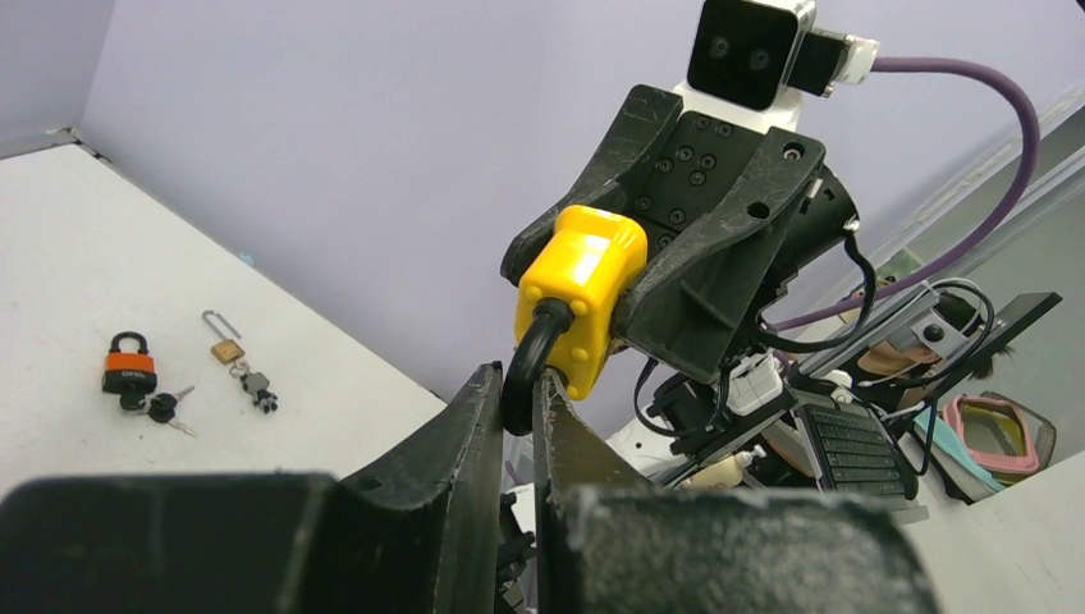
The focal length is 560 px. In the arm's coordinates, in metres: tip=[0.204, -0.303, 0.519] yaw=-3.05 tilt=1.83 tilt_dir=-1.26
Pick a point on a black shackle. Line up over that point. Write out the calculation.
Black shackle: at (527, 365)
Spot straight below the gripper: (520, 376)
Gap right in the image ≈ -0.005 m
Gap up in the image ≈ -0.010 m
Image right, in the arm's axes = (cos(yaw), sin(yaw)) = (cos(-3.05), sin(-3.05)) = (-0.996, -0.091)
Image up, in the arm's axes = (-sin(yaw), cos(yaw)) = (0.091, -0.996)
Move = gap right * image right + gap up * image up = -0.005 * (-0.996, -0.091) + (-0.010) * (0.091, -0.996) = (0.004, 0.010) m
Goal = tip + move = (0.204, -0.303) + (0.004, 0.010) = (0.208, -0.293) m
Distance to move = sqrt(0.004^2 + 0.010^2) = 0.011 m
Already lined up (within 0.02 m)? 0.011 < 0.02, so yes
